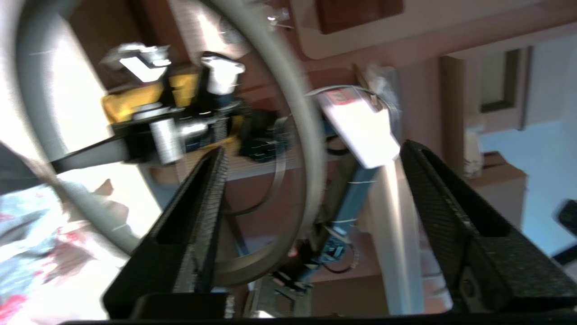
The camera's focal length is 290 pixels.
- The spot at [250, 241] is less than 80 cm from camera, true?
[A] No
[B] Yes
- A
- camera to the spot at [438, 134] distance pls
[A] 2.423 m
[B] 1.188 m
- B
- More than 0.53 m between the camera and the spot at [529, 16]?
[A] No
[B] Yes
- B
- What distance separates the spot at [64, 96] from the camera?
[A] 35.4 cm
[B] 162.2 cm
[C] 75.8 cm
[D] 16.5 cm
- C
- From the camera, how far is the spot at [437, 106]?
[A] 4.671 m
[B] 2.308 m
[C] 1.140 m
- C
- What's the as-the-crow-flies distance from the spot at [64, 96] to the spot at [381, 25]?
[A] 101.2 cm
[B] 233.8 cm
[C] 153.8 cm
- A
